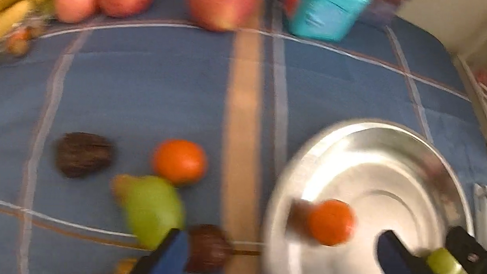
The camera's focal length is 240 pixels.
Prompt: open gripper how much for the orange at (331,218)?
1: 3.5 centimetres 2: 1.7 centimetres 3: 7.1 centimetres
Response: 1

Prompt: the depth at the orange at (331,218)?
1: 11.5 centimetres 2: 25.2 centimetres 3: 17.0 centimetres
Response: 3

